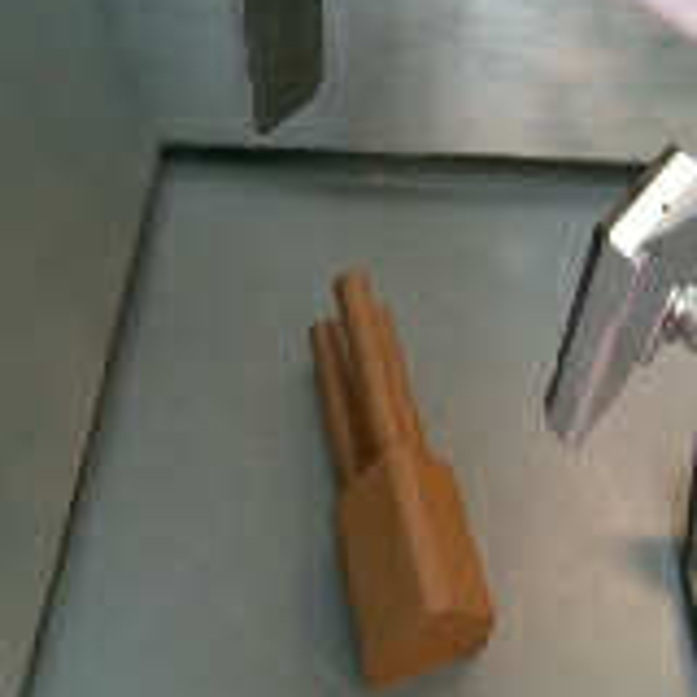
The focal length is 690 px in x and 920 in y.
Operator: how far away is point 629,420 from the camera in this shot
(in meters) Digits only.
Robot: 0.253
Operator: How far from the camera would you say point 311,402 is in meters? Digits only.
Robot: 0.257
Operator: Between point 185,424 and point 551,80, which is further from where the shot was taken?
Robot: point 551,80
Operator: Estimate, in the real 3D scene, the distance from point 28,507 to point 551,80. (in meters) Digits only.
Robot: 0.246
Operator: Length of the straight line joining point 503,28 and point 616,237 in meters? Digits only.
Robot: 0.222
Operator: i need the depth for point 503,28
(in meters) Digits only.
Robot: 0.302
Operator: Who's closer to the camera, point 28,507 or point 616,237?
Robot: point 616,237
